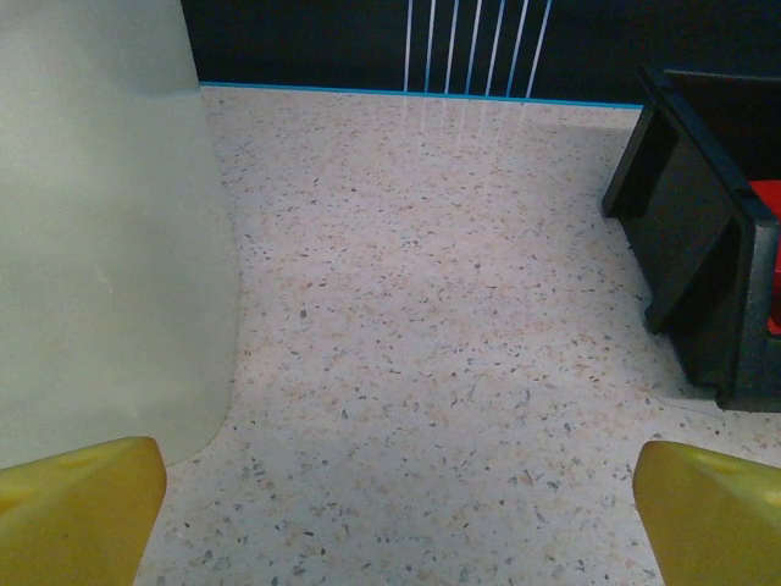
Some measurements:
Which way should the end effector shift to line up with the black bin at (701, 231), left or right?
Right

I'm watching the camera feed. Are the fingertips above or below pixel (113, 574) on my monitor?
Above

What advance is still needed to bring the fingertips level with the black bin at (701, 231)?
Roughly 116mm

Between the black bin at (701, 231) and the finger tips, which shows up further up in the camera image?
The black bin at (701, 231)

